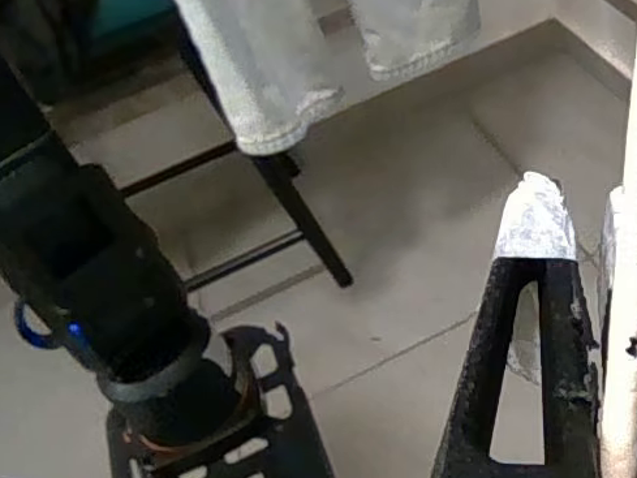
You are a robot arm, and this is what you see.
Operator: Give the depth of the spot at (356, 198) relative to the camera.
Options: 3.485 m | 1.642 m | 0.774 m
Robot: 1.642 m
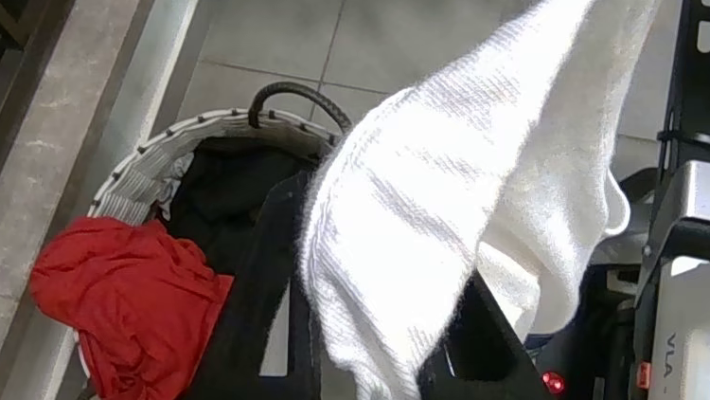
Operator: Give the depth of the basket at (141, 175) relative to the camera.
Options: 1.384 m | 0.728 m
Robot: 0.728 m
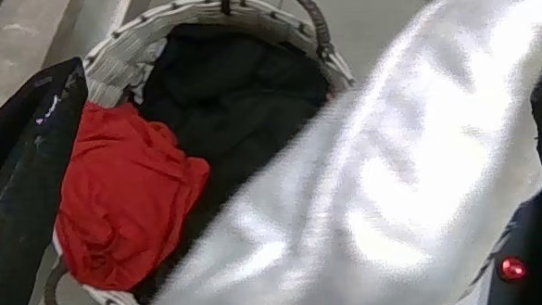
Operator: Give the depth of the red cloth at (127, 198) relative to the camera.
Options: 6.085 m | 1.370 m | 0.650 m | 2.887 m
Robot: 0.650 m
